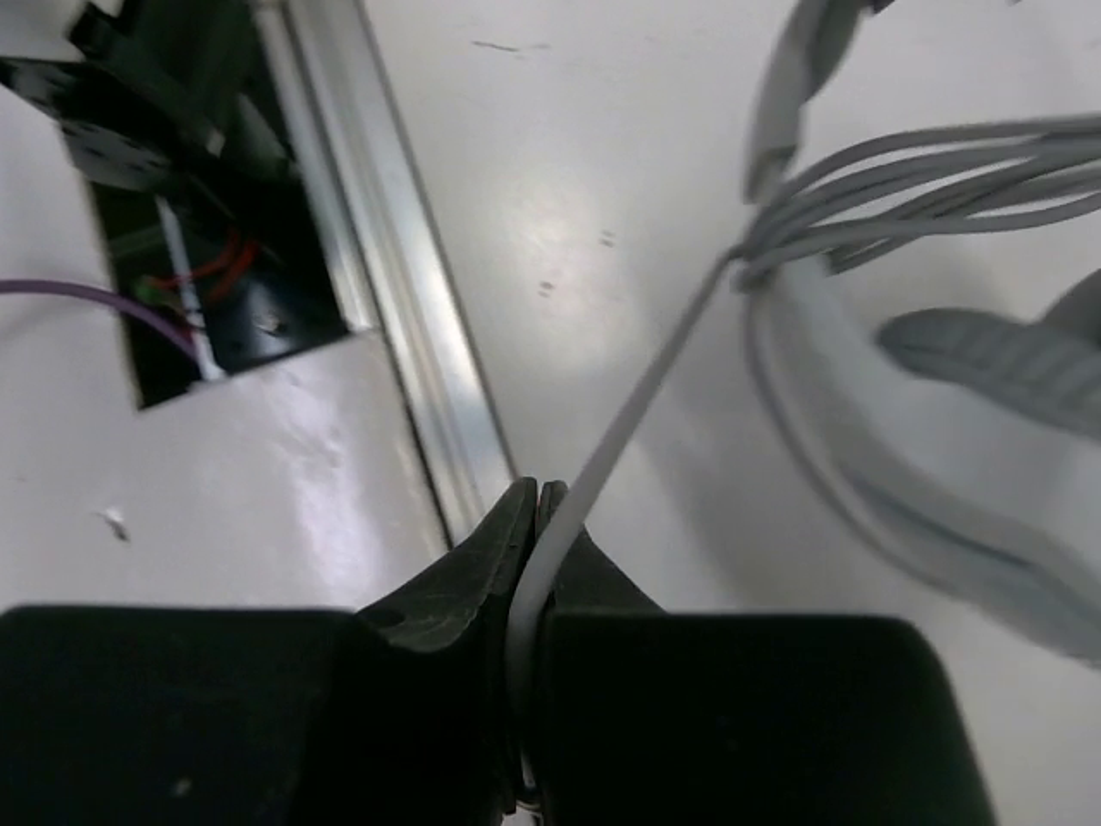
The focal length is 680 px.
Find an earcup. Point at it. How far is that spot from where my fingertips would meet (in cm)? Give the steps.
Where the fingertips would meet: pixel (538, 495), depth ~ 14.9 cm
Earcup: pixel (1034, 369), depth ~ 15.0 cm
Forward = object depth - fingertip depth = 15.0 - 14.9 = 0.1 cm
Right of the fingertips ~ 11.1 cm
Down from the fingertips ~ -2.8 cm
Straight-line distance = sqrt(forward**2 + right**2 + down**2) = sqrt(0.1**2 + 11.1**2 + (-2.8)**2) = 11.4 cm
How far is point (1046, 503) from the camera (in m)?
0.15
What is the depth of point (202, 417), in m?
0.34
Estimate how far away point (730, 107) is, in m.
0.36
